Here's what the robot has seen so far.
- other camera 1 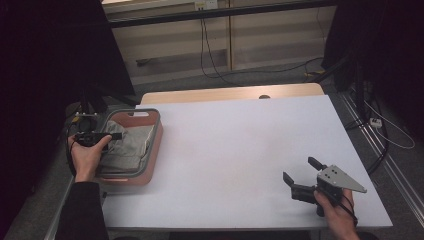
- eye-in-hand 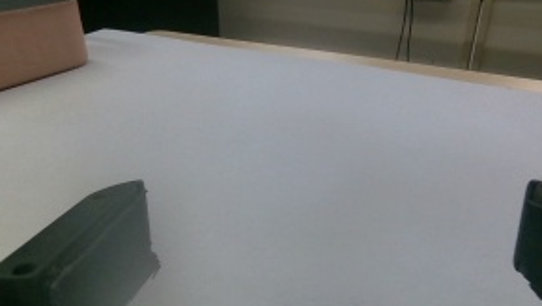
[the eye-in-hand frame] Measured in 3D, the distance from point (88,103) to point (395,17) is 129.1 cm.
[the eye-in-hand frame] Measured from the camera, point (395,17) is 144.5 cm away.
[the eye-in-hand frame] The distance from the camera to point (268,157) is 29.3 cm.
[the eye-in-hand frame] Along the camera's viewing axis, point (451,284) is 18.1 cm out.
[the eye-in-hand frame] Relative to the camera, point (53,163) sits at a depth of 30.2 cm.
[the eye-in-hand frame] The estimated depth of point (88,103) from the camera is 39.9 cm.
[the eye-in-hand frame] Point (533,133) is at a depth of 30.3 cm.
